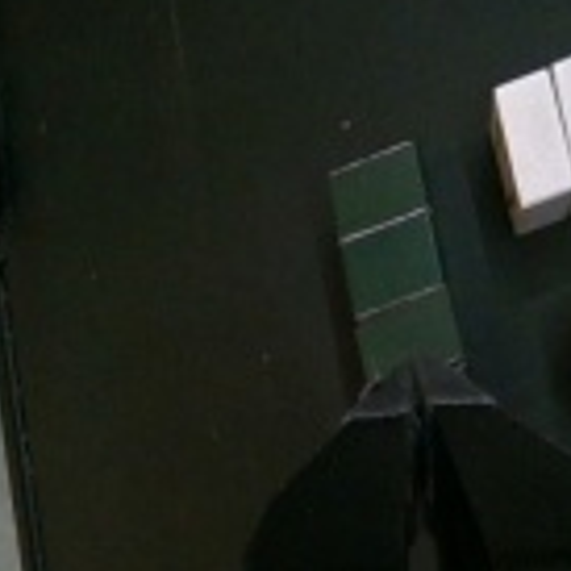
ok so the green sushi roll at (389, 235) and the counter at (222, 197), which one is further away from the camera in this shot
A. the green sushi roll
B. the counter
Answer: B
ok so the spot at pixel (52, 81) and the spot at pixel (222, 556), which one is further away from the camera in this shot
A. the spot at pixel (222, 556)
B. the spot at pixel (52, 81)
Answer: B
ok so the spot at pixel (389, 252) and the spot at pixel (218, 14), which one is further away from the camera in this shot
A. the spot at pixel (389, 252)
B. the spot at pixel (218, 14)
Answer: B
